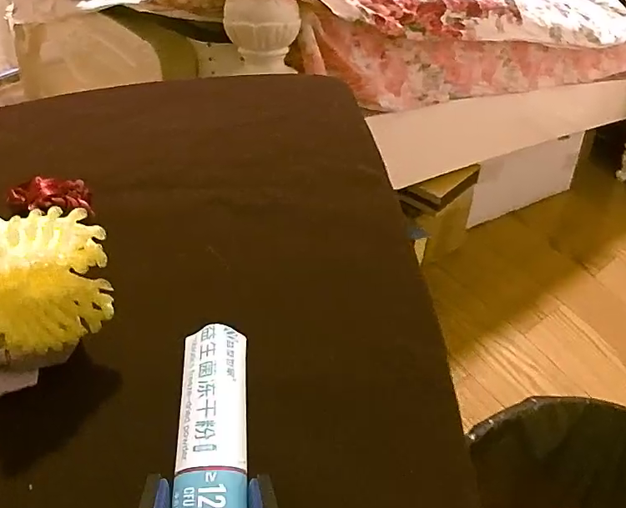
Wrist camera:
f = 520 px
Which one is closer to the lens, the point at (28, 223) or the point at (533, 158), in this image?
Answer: point at (28, 223)
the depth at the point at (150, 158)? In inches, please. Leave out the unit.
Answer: 10.8
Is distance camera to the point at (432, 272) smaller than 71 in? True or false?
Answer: True
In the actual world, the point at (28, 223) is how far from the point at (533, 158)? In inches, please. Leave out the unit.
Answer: 53.1
